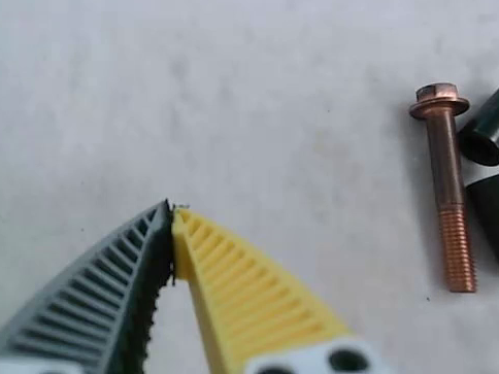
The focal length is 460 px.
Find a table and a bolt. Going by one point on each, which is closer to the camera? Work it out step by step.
Table: at (129, 34), depth ≈ 20.5 cm
Bolt: at (446, 190), depth ≈ 16.6 cm
Compare the depths: 16.6 < 20.5
Closer to the camera: bolt
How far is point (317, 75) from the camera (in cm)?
19.2
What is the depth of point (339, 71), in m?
0.192
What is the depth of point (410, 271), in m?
0.162
